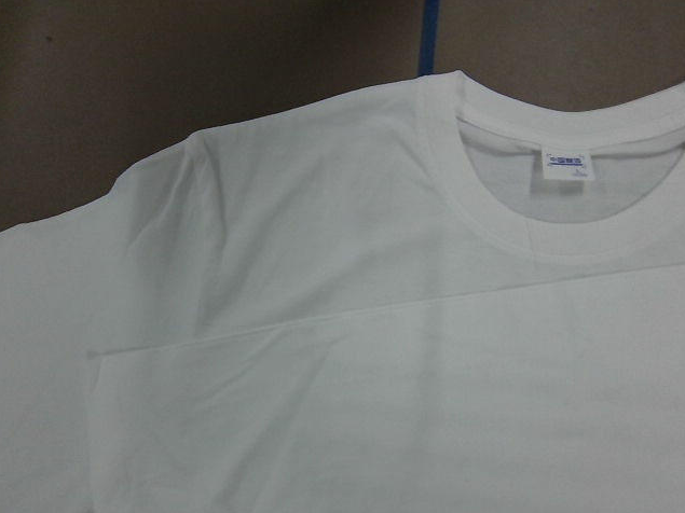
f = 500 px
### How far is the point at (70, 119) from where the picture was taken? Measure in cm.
The camera is 35.5 centimeters from the point at (70, 119).

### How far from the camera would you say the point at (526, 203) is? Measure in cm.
The point at (526, 203) sits about 31.4 centimeters away.

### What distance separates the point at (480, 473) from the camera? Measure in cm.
28.8 centimeters.

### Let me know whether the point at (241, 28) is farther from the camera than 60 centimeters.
no

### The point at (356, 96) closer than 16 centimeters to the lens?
no

